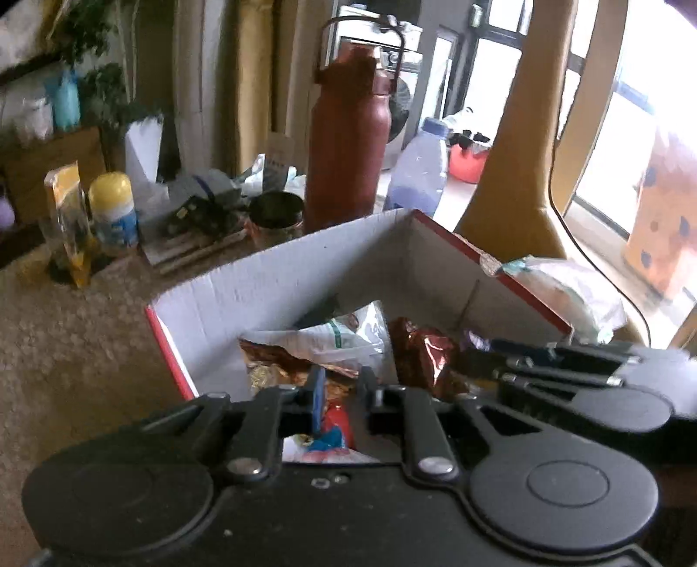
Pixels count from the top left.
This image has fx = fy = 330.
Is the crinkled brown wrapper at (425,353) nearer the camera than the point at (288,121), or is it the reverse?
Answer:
crinkled brown wrapper at (425,353)
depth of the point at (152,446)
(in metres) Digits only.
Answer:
0.060
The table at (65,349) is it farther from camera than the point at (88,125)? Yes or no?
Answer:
No.
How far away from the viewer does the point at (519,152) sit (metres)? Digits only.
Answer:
0.571
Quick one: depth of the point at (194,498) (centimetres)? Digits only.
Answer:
4.7
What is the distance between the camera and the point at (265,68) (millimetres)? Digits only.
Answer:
1144
